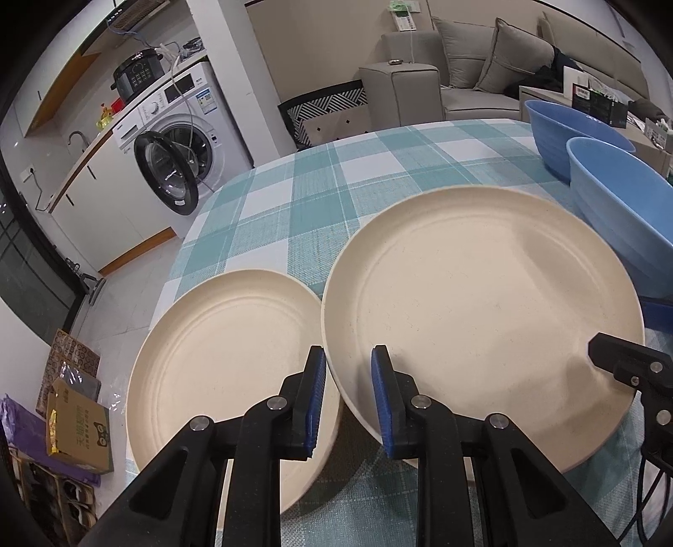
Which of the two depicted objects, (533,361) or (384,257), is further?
(384,257)

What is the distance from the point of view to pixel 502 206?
17.6 cm

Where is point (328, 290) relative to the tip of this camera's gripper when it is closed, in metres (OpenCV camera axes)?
(-0.011, -0.036, 0.015)

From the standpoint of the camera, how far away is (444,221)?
190mm

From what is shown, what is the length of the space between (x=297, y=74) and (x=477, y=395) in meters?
1.75

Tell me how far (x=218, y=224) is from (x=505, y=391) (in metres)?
0.38

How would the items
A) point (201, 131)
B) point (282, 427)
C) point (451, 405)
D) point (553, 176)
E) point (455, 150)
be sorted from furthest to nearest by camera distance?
point (201, 131) > point (455, 150) > point (553, 176) > point (451, 405) > point (282, 427)

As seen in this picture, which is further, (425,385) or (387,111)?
(387,111)

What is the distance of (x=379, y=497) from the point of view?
10.7cm

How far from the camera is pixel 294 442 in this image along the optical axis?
0.06 metres

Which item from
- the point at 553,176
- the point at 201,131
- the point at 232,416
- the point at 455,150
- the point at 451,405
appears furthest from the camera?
the point at 201,131

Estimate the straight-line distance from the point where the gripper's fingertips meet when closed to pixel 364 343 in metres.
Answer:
0.02

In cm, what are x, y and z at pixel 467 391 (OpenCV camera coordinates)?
(6.5, 5.5, 12.3)

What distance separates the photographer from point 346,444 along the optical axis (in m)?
0.13

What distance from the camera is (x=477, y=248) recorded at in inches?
6.84

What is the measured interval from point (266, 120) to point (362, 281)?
46.10 inches

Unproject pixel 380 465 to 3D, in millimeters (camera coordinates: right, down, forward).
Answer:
(18, 96, 119)

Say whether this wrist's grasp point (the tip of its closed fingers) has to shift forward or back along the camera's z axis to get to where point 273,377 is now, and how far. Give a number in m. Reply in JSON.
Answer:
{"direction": "forward", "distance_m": 0.033}

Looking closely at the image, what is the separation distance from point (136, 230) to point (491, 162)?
194.3 centimetres

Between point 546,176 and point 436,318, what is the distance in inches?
10.90

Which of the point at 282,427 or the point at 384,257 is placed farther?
the point at 384,257

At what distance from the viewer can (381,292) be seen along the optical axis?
16.6 centimetres

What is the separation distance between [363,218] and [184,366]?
0.22 metres

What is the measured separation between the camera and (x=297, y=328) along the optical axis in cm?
18.0

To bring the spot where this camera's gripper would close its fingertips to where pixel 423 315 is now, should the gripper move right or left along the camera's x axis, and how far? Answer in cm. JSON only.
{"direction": "right", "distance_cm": 4.7}

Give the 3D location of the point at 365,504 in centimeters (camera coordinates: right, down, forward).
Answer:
(1.0, 11.6, 10.5)

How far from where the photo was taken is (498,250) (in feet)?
0.56
